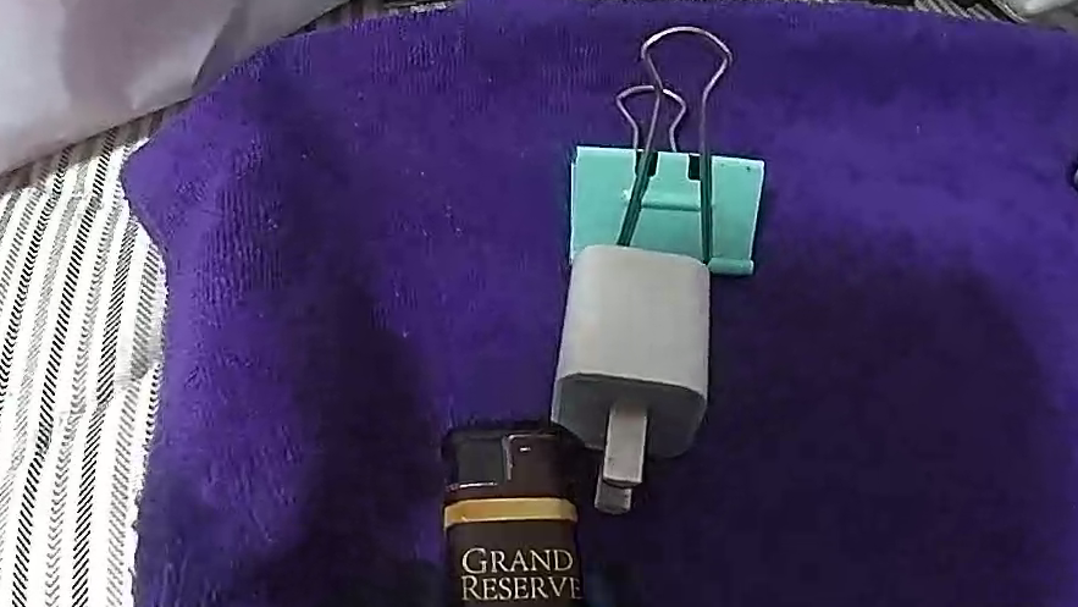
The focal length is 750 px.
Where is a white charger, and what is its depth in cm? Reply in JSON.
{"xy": [631, 381], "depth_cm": 12.0}
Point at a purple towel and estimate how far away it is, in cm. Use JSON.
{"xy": [923, 541], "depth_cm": 13.2}
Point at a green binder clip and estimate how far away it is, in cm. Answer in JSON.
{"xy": [692, 205], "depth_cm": 15.3}
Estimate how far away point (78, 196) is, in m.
0.187
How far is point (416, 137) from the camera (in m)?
0.163
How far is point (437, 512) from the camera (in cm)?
13.4
